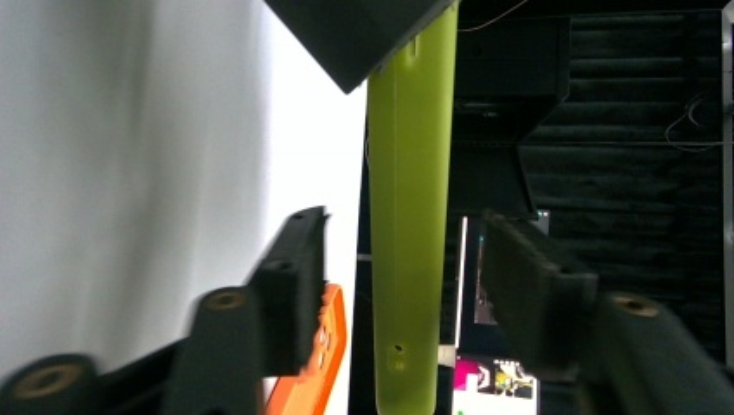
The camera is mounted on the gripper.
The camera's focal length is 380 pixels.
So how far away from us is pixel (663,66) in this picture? 182 cm
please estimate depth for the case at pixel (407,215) 8 cm
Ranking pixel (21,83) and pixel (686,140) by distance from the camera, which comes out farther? Pixel (686,140)
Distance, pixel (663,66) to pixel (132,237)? 238 cm
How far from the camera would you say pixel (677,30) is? 183 cm
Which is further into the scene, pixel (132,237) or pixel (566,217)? Pixel (566,217)
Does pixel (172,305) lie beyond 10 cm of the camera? Yes
